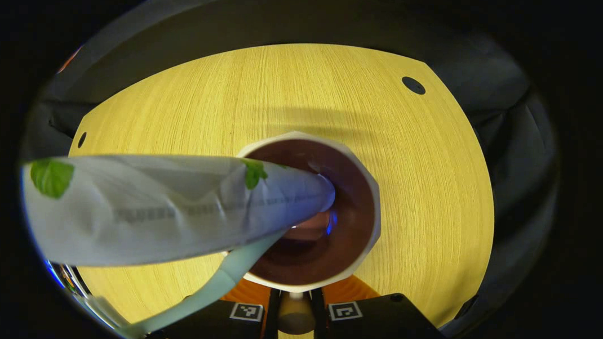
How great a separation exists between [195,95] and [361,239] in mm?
291

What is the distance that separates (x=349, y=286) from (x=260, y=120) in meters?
0.208

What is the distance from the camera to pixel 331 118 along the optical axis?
0.216m

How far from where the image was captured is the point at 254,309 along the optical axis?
2.12 inches

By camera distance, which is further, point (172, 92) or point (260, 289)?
point (172, 92)

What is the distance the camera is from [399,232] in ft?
0.571

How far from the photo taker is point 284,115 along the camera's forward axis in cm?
21.3

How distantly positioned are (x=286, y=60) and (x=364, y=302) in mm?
329

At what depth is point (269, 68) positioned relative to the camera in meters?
0.234

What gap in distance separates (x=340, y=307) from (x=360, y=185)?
88 millimetres

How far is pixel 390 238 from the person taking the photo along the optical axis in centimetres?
17.1

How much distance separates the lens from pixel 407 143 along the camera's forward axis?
21.4 cm

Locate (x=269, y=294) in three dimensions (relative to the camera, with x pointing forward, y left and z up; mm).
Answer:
(72, 17, -74)

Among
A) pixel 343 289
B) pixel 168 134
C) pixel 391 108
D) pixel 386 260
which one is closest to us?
pixel 343 289

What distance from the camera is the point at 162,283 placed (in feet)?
0.419

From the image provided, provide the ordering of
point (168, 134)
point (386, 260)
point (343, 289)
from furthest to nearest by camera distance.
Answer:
point (168, 134) → point (386, 260) → point (343, 289)

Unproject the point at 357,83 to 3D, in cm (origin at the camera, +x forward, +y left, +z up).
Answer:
(23.9, -8.5, 15.3)

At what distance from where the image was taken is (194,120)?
0.204 m

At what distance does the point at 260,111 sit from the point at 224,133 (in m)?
0.054

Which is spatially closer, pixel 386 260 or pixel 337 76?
pixel 386 260

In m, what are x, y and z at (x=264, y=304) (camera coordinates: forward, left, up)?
(0.062, 0.017, -0.072)

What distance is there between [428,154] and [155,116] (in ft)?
1.367

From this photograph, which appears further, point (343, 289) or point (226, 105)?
point (226, 105)
